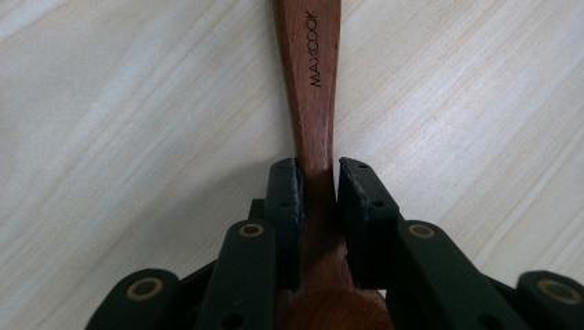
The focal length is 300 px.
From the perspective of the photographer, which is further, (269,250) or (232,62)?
(232,62)

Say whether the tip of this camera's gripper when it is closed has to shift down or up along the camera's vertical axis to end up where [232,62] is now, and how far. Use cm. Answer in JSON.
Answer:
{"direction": "up", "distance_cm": 4.5}

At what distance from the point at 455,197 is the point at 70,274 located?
147 mm

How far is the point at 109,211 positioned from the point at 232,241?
0.063 metres

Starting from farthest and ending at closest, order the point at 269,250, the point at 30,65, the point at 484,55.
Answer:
the point at 484,55, the point at 30,65, the point at 269,250

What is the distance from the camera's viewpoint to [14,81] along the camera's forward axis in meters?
0.099

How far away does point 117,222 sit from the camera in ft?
0.342

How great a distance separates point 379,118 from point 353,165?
36 mm

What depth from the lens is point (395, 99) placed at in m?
0.117

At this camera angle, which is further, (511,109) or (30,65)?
(511,109)

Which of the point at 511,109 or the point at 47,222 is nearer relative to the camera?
the point at 47,222

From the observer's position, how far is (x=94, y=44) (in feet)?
0.334

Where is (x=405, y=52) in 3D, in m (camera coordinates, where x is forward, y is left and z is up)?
(0.118, -0.045, 0.044)

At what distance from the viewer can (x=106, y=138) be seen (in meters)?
0.103

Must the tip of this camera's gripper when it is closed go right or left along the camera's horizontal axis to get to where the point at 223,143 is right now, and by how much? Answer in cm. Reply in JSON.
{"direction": "left", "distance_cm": 3.4}

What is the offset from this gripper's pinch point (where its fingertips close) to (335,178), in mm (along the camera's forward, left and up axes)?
(-10, -5, 3)

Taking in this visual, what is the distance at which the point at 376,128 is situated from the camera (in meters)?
0.117

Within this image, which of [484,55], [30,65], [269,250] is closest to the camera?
[269,250]

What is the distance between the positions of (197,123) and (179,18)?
38 mm

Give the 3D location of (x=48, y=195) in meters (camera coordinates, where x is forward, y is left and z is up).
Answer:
(0.101, 0.083, -0.010)

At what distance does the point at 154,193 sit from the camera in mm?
106

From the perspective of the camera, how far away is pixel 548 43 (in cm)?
12.6

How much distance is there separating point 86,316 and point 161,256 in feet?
0.108

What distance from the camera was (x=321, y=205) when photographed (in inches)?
3.56

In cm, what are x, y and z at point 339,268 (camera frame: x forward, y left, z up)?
(9.0, -1.4, -3.1)

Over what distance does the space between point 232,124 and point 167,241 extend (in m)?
0.048

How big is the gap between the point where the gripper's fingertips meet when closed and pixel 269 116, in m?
0.031
